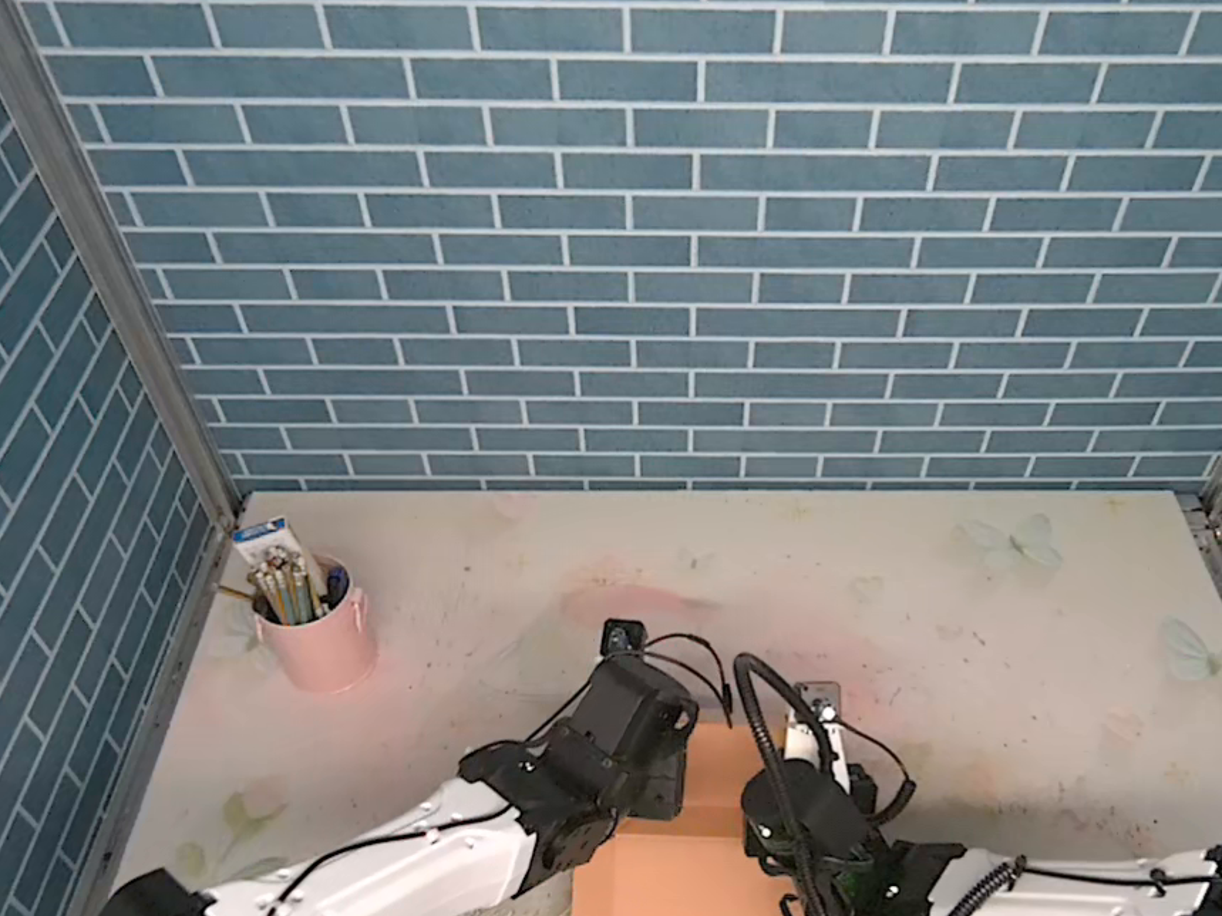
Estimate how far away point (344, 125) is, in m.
0.926
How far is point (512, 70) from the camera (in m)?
0.886
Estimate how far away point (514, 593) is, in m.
1.152
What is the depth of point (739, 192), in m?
0.972
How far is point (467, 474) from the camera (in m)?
1.246
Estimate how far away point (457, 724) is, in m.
1.048
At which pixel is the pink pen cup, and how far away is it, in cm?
(336, 650), 104.2 cm
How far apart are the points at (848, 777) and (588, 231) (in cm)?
57.3
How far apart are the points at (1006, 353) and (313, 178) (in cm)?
71.1
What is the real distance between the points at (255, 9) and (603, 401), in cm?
48.2
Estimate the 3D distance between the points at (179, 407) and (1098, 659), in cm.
101.9
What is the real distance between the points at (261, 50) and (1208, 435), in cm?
105.3
